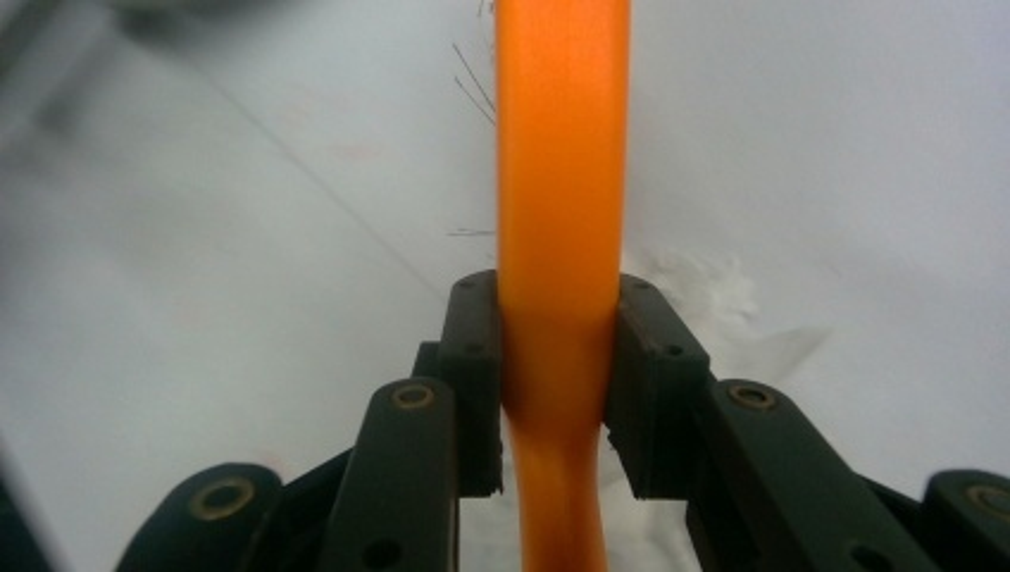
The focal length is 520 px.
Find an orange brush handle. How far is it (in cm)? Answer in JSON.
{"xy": [560, 215], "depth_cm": 8.5}
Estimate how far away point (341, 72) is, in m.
0.215
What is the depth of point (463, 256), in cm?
18.5
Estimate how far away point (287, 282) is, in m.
0.207
